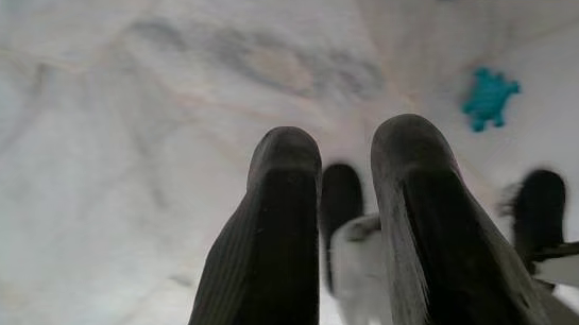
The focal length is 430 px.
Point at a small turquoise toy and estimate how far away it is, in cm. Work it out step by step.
Pixel: (491, 91)
Edges: (480, 131), (500, 72)
Apparent size = sqrt((500 - 480)**2 + (131 - 72)**2) = 62 px
True size ~ 9.2 cm
Depth = focal length * true size / apparent size = 430 * 9.2 / 62 = 63.8 cm
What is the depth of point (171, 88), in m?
0.653
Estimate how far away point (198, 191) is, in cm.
65.2
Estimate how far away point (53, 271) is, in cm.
65.3
